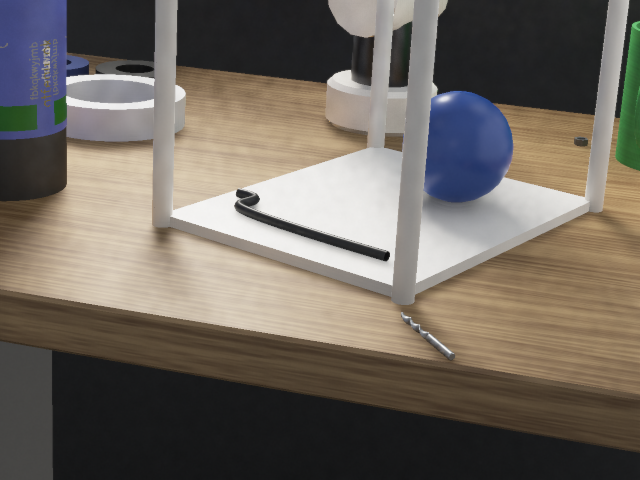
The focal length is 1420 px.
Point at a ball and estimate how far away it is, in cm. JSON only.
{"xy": [465, 147], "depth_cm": 86.9}
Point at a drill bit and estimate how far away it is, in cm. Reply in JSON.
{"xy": [429, 338], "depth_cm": 70.7}
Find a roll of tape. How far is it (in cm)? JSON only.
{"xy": [115, 115], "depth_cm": 102.1}
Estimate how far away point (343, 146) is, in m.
1.049
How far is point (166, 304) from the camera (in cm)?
73.9
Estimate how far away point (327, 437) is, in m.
1.581
